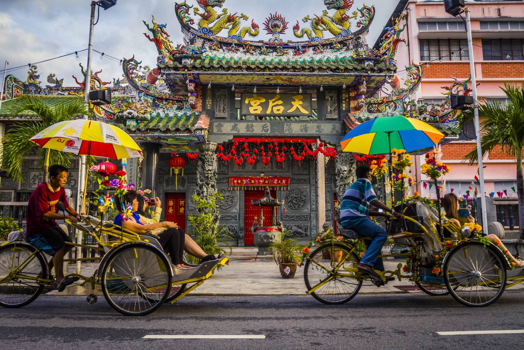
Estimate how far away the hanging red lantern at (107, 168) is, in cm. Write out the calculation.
Edges: (97, 170), (116, 170)
Physical size ≈ 28.5 cm
Apparent size = 116 − 97 = 19 px
Focal length ≈ 370 px
Distance = focal length × physical size / apparent size = 370 × 28.5 / 19 = 555.0 cm
